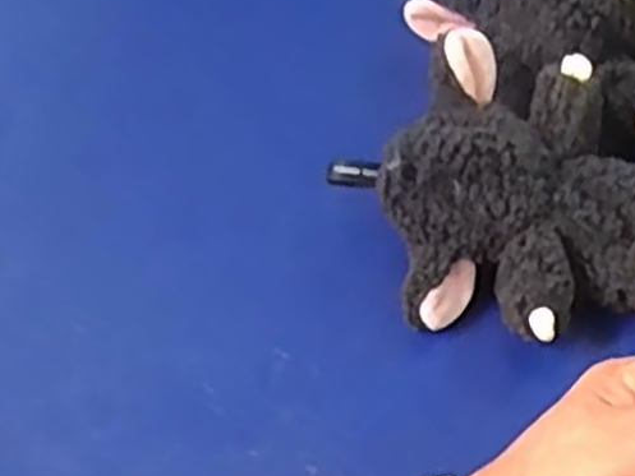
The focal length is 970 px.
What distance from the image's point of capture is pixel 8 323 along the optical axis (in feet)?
1.550

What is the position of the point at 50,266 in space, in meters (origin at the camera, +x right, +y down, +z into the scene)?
(-0.118, 0.015, 0.491)

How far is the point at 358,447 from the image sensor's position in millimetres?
400

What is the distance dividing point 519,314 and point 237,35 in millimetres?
250

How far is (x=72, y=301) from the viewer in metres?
0.476

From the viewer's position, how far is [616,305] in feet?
1.299

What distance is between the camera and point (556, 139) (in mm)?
410

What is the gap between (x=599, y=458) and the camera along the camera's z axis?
0.288m

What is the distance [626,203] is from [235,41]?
0.811ft

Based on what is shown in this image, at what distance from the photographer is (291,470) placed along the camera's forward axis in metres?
0.399

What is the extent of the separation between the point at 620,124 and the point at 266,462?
217 mm

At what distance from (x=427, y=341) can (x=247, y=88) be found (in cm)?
18.4

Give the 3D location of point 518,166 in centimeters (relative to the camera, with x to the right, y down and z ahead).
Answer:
(8.3, -3.0, 39.8)

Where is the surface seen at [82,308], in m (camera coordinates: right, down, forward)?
(-0.101, 0.033, 0.473)

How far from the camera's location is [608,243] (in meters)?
0.398

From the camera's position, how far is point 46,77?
0.558 metres
